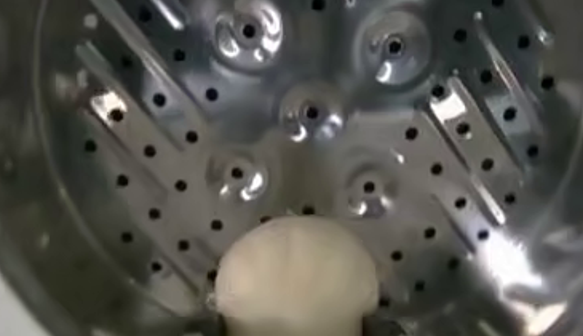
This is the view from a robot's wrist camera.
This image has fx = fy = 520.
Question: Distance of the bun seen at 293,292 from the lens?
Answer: 22.5 cm

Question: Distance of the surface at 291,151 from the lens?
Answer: 28.2 cm

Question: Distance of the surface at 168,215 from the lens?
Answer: 29.2 cm

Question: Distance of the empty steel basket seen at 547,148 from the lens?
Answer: 28.5 cm

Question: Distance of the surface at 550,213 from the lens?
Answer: 28.7 cm

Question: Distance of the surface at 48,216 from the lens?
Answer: 25.8 cm

